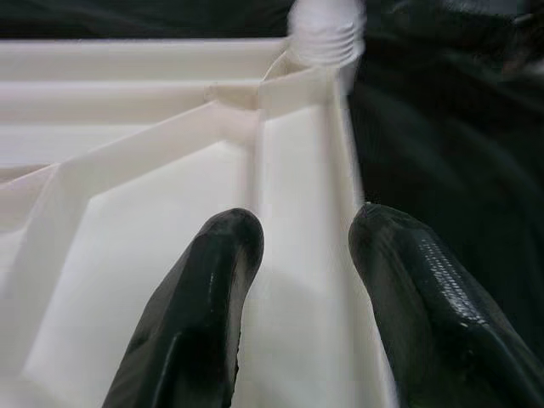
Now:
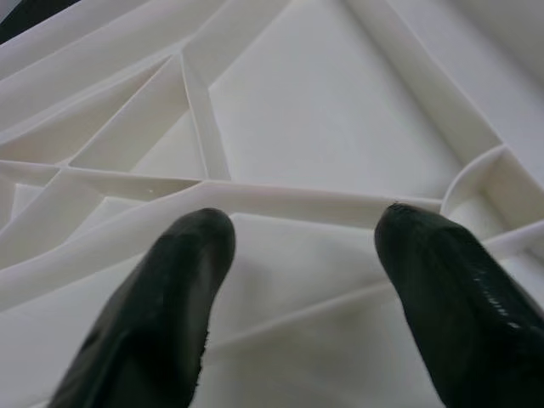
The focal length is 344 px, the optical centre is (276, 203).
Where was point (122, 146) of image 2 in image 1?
out of view
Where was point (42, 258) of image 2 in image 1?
out of view
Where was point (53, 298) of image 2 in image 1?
out of view
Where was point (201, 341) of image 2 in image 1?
on the gripper
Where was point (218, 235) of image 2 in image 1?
on the gripper
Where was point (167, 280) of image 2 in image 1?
on the gripper
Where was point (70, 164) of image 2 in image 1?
out of view
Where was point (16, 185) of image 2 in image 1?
out of view
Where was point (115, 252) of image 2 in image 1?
out of view
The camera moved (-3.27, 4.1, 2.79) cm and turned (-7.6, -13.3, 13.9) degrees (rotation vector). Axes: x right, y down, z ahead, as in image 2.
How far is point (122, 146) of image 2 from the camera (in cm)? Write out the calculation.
Same point in image 1: out of view, so can't triangulate
Depth by eye ≈ 17.5 cm
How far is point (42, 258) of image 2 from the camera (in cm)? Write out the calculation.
Same point in image 1: out of view, so can't triangulate
Depth by eye ≈ 15.9 cm
